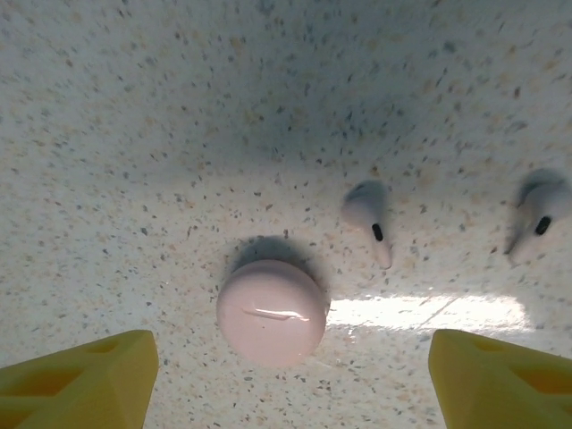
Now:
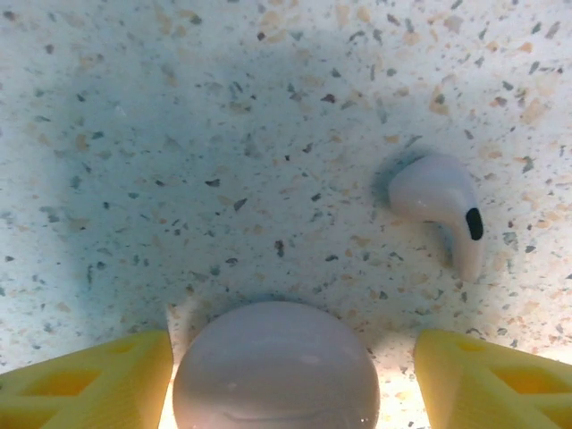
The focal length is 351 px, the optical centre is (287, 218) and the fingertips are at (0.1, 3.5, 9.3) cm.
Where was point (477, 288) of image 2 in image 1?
[394, 277]
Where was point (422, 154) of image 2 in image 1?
[364, 194]
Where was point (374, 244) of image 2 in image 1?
[336, 240]
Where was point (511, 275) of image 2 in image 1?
[415, 273]
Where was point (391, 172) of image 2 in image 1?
[347, 201]
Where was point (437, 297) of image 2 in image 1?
[371, 278]
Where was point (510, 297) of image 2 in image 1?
[415, 287]
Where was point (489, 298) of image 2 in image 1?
[401, 285]
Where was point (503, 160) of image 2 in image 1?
[409, 205]
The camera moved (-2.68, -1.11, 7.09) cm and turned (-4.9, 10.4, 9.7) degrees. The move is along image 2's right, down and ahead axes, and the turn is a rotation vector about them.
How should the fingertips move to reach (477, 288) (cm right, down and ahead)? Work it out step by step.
In image 1: (394, 277)
Lens distortion: small
With the camera's turn undone = (394, 277) rotated by (4.9, -10.4, -9.7) degrees = (332, 232)
Disparity in x = 332 - 477 = -145 px
Pixels from centre = 332 - 287 = 45 px
Depth = (focal length × move right - pixels from centre × move ahead) / disparity = (351 × (-2.68) - 45 × 7.09) / (-145) = (-940.68 - 319.05) / (-145) = -1259.73 / (-145) = 8.7 cm
Right of the camera = (x - centre x) × depth / focal length = (477 - 287) × 8.7 / 351 = 4.7 cm
Down from the camera = (y - centre y) × depth / focal length = (288 - 218) × 8.7 / 351 = 1.7 cm
Offset = (right, down, depth) - fingertips = (4.7, 1.7, 8.7) - (0.1, 3.5, 9.3) = (4.6, -1.8, -0.6) cm
Is that point where the fingertips would close? maybe
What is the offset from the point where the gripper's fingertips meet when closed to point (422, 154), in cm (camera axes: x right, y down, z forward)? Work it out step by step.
In image 1: (364, 194)
Lens distortion: small
With the camera's turn undone = (364, 194) rotated by (4.9, -10.4, -9.7) degrees = (292, 157)
Disparity in x = 292 - 422 = -130 px
Pixels from centre = 292 - 287 = 5 px
Depth = (focal length × move right - pixels from centre × move ahead) / disparity = (351 × (-2.68) - 5 × 7.09) / (-130) = (-940.68 - 35.45) / (-130) = -976.13 / (-130) = 7.5 cm
Right of the camera = (x - centre x) × depth / focal length = (422 - 287) × 7.5 / 351 = 2.9 cm
Down from the camera = (y - centre y) × depth / focal length = (154 - 218) × 7.5 / 351 = -1.4 cm
Offset = (right, down, depth) - fingertips = (2.9, -1.4, 7.5) - (0.1, 3.5, 9.3) = (2.8, -4.9, -1.8) cm
Is that point where the fingertips would close? no
